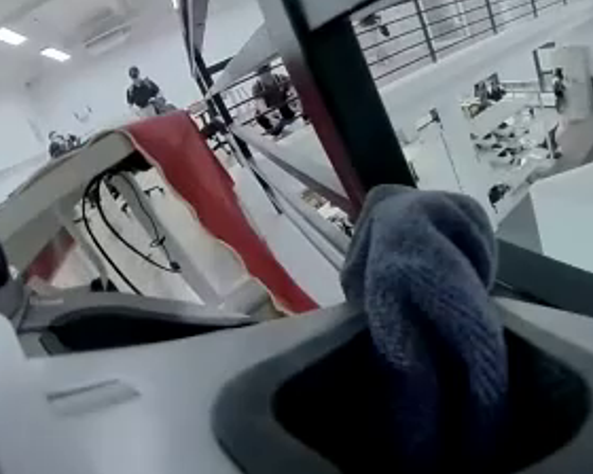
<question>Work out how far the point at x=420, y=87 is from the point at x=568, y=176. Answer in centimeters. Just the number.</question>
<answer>188.2</answer>
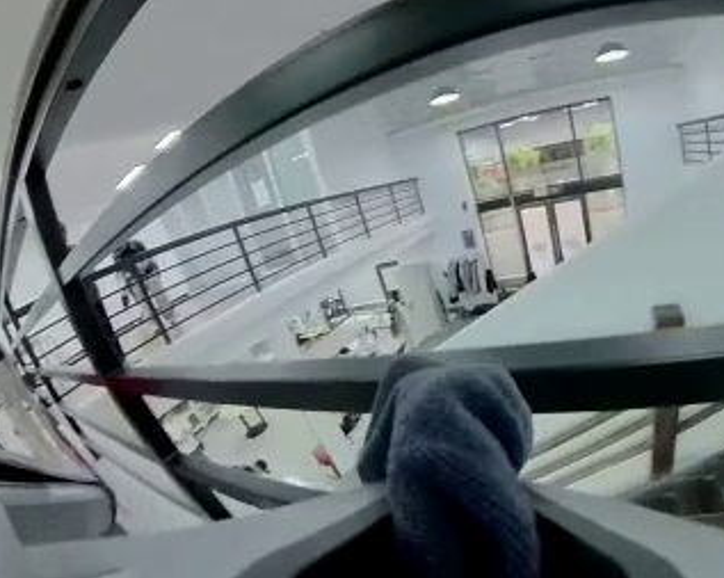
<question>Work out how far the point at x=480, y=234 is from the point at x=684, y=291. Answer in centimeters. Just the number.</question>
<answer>631.3</answer>
